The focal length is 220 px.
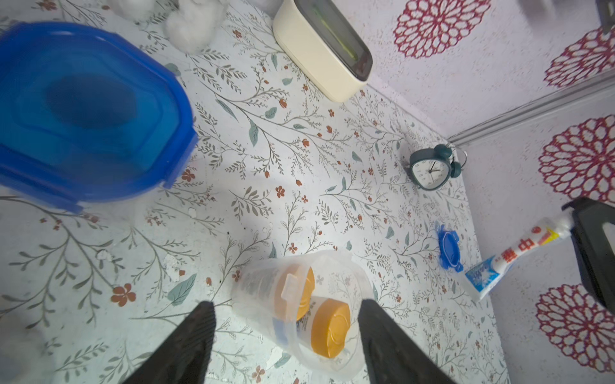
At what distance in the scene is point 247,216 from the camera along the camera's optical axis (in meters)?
0.28

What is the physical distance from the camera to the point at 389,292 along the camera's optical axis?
380 millimetres

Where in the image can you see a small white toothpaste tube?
[512, 254]

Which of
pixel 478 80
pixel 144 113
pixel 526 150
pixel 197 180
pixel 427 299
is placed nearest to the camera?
pixel 144 113

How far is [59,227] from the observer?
0.19m

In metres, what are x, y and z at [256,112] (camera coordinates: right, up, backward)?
(-0.055, 0.109, -0.324)

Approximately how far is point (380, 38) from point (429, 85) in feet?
0.72

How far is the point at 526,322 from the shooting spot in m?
0.57

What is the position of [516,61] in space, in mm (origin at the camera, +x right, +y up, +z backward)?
(540, 291, -518)

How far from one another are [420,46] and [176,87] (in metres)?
0.57

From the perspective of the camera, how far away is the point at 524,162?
642 millimetres

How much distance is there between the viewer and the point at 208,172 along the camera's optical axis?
0.27 m

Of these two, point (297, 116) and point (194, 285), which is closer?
point (194, 285)

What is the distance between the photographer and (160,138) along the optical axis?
0.12m

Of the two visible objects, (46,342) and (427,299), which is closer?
(46,342)

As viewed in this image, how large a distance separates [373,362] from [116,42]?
0.620 ft

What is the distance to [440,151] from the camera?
489 millimetres

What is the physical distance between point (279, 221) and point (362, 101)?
346 millimetres
